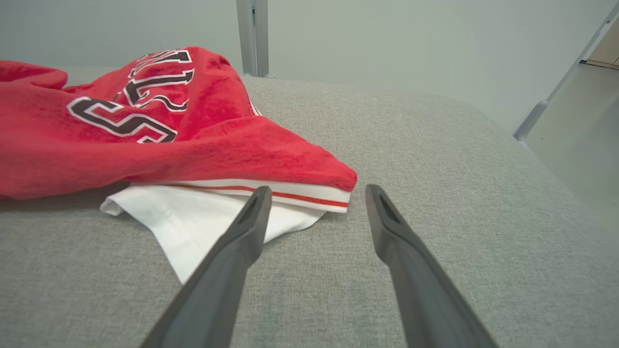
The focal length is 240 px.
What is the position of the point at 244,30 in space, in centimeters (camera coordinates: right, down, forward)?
(-15.8, -35.4, 58.1)

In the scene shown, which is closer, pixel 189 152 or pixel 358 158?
pixel 189 152

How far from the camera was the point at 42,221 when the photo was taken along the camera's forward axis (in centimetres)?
15.3

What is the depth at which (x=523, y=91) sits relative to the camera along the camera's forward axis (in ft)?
2.580

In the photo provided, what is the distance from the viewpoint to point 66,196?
168mm

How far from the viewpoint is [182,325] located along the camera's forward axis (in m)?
0.054

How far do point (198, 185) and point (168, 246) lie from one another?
46 millimetres

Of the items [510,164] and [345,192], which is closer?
[345,192]

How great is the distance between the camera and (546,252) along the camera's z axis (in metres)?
0.186

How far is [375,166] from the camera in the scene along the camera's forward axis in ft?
0.749

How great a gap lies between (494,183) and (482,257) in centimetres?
10.3

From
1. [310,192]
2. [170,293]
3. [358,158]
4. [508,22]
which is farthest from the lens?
[508,22]

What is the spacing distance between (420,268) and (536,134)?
3.973ft

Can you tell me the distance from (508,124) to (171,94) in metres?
1.119

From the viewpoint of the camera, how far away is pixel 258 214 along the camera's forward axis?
0.299ft

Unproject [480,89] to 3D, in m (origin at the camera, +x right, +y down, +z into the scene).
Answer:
(0.564, -0.275, 0.762)

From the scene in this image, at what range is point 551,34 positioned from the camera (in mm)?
649
